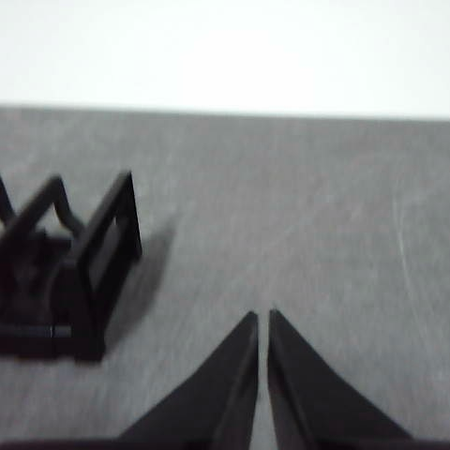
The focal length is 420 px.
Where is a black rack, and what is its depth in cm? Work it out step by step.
Location: (36, 294)
Opposite edges: (47, 180), (47, 357)
Apparent size = 357 - 180 = 177 px
Real size ≈ 12.6 cm
Depth = focal length · real size / apparent size = 420 · 12.6 / 177 = 29.9 cm
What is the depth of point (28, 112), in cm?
68.0
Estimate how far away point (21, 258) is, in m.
0.329
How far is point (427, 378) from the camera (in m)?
0.273
